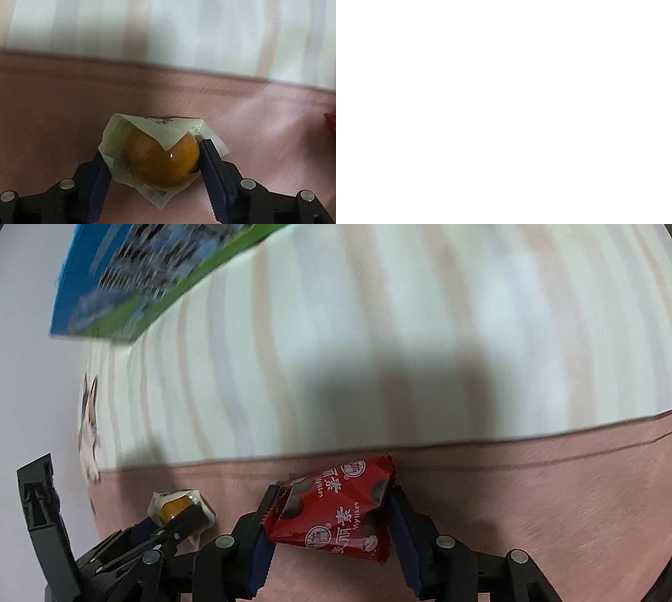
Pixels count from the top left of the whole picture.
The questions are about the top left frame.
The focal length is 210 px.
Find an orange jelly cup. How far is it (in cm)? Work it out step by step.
Location: (161, 160)
Opposite edges: (124, 157), (197, 162)
Span in the image = sqrt((197 - 124)^2 + (162 - 157)^2) = 73 px
Physical span ≈ 3.6 cm
Depth = focal length * physical span / span in the image = 210 * 3.6 / 73 = 10.4 cm
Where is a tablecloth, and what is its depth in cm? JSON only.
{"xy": [17, 130], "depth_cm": 11.5}
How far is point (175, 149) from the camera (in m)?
0.095
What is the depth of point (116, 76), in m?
0.117
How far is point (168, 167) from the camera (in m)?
0.094
